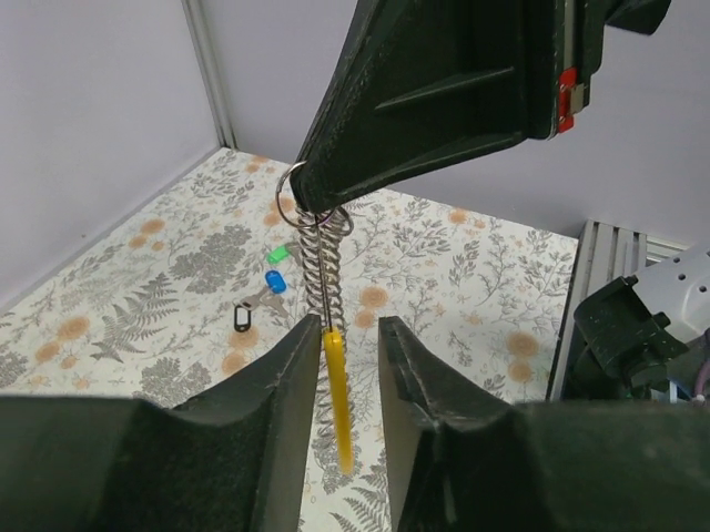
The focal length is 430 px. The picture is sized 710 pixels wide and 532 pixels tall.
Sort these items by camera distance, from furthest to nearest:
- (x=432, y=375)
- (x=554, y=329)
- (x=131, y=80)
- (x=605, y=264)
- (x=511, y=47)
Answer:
(x=131, y=80), (x=605, y=264), (x=554, y=329), (x=511, y=47), (x=432, y=375)

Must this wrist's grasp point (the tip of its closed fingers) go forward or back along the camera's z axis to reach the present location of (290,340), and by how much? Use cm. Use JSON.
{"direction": "back", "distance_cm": 3.4}

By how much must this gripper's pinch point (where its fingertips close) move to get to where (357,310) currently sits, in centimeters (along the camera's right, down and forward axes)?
(0.4, 3.4, 44.0)

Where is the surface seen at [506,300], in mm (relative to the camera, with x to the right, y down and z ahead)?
(205, 40, 595)

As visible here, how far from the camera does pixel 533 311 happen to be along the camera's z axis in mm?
581

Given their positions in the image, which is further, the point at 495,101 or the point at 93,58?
the point at 93,58

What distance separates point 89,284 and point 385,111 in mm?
651

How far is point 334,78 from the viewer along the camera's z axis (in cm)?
13.7

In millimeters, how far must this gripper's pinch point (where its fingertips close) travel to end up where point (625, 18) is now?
193

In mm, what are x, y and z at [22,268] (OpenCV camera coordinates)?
(-501, -5, 638)

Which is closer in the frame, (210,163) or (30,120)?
(30,120)

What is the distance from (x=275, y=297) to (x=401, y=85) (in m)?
0.501

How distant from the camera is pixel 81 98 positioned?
2.105ft

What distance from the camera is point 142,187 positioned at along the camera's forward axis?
2.596ft

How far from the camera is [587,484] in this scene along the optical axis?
0.097 ft

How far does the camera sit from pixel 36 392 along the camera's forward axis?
513 millimetres

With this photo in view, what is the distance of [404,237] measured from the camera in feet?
2.267

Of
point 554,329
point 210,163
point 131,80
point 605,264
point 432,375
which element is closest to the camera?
point 432,375

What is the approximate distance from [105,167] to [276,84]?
333mm

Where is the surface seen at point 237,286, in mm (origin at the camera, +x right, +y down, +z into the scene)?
(-173, 21, 625)

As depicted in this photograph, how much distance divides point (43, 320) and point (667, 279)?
743 mm

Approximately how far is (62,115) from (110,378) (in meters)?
0.395

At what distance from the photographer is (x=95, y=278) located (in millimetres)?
644

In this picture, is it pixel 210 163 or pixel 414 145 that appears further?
pixel 210 163

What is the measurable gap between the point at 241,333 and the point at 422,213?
35.9 cm

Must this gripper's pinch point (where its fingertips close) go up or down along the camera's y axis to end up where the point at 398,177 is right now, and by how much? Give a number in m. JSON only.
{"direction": "up", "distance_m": 0.050}

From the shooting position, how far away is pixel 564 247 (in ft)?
2.184
